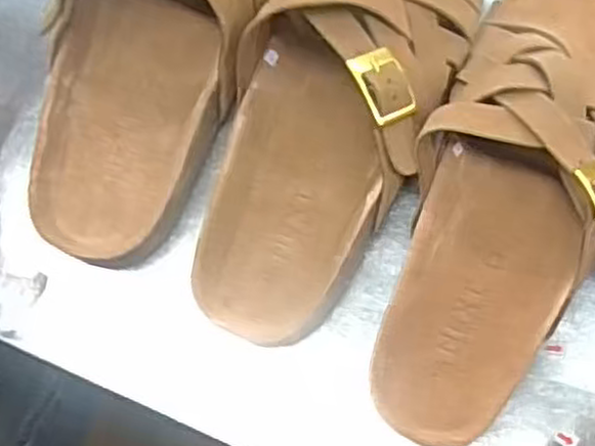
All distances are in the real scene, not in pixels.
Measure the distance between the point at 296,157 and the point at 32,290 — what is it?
0.465 ft

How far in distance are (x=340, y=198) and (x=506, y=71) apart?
0.309 ft

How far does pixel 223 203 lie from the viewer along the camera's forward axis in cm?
36.3

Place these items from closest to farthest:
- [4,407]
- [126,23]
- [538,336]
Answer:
[538,336] < [126,23] < [4,407]

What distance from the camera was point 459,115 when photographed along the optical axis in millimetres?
326

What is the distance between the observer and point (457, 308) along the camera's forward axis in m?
0.340

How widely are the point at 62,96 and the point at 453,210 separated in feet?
0.631

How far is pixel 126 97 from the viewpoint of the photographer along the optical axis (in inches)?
15.51

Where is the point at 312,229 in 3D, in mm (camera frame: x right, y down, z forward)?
(8, 4, 359)

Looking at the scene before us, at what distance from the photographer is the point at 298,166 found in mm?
367

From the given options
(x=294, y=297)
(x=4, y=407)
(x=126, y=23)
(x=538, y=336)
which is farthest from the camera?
(x=4, y=407)

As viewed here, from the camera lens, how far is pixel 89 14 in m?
0.405

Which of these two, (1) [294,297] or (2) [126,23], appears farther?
(2) [126,23]

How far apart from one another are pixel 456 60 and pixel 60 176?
0.638ft

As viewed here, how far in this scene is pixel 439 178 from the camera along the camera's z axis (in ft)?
1.144

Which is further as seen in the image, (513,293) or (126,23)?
(126,23)

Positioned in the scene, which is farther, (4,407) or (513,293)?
(4,407)

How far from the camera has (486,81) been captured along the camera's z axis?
0.330m

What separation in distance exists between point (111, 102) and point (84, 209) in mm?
54

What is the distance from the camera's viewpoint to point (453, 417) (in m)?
0.324

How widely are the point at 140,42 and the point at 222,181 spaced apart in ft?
0.286

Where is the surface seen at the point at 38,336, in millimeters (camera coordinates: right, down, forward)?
(-120, 55, 380)

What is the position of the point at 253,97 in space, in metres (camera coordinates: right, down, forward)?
(-0.018, -0.058, 0.370)
